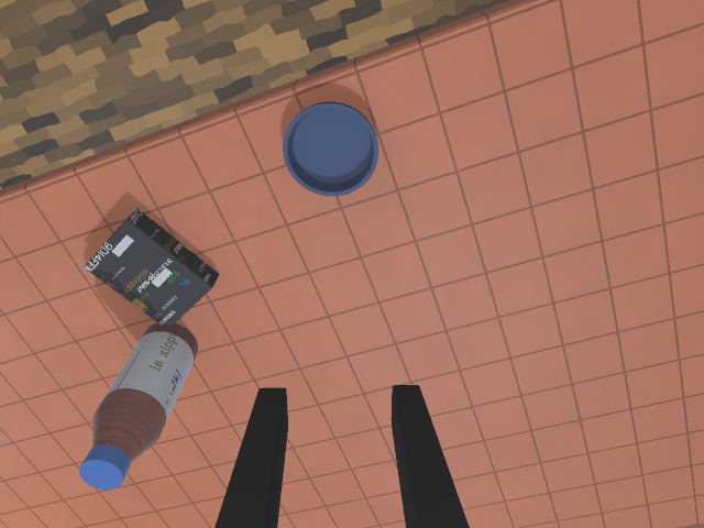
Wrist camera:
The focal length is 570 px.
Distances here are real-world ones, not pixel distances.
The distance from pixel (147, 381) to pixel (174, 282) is 8 cm.
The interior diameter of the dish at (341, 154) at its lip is 6 cm.
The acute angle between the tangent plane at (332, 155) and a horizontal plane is 0°.
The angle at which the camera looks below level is 61°.
